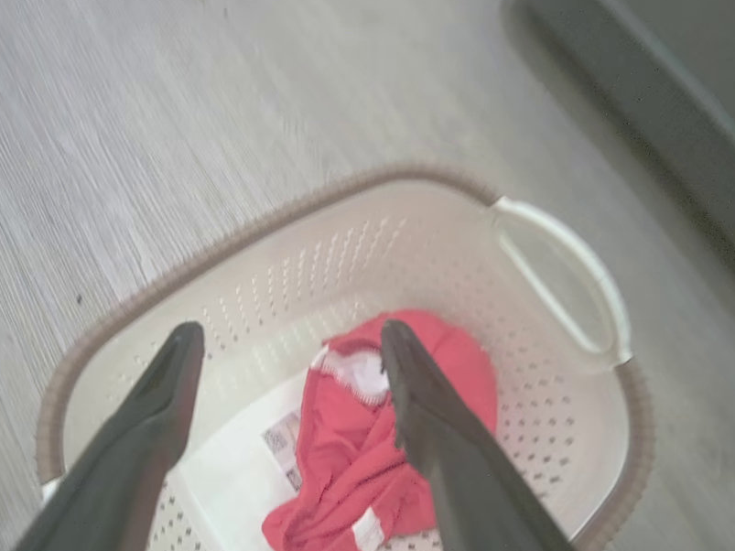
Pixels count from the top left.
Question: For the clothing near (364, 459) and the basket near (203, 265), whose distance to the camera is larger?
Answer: clothing

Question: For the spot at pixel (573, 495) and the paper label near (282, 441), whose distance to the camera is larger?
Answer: paper label near (282, 441)

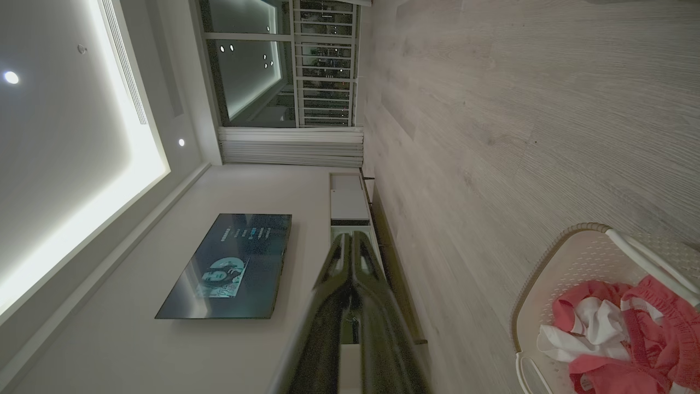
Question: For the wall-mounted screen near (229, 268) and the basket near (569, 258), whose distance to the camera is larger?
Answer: wall-mounted screen

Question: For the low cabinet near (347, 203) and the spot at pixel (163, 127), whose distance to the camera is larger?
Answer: spot at pixel (163, 127)

